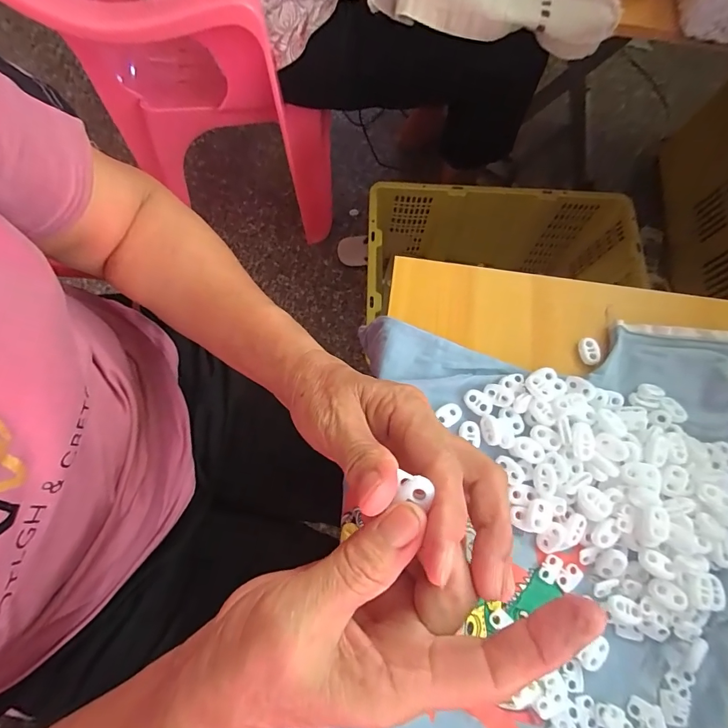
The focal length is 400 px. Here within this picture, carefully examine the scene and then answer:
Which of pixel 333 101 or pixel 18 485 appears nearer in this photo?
pixel 18 485

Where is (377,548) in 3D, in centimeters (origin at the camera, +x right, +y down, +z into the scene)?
(0.5, 7.3, 16.1)

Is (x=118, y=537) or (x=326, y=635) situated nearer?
(x=326, y=635)

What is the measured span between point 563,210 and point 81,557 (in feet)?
2.84

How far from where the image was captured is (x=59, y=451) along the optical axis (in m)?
0.25

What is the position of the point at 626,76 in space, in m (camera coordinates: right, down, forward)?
(0.709, -0.774, 1.089)

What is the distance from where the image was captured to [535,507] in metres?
0.28

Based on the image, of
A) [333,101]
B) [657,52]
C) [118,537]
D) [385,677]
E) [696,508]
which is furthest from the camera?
[657,52]

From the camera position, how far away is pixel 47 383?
234 mm

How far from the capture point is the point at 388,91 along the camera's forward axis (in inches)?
24.24

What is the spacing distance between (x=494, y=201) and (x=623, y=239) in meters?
0.25

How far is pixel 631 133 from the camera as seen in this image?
110.7 centimetres

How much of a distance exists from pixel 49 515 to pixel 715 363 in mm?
489

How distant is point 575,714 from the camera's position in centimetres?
25.5

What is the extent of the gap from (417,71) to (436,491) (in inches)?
24.76

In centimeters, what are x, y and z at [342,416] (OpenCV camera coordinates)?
(-1.1, 2.6, 20.1)

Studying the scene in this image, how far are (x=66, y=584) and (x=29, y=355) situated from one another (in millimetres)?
176

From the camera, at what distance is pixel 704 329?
331mm

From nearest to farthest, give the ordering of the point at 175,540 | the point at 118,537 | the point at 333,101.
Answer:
the point at 118,537 → the point at 175,540 → the point at 333,101

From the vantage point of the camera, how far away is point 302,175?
0.82 m

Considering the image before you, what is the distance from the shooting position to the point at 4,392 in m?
0.21

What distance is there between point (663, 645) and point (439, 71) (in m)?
0.68

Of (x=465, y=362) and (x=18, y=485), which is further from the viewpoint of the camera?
(x=465, y=362)
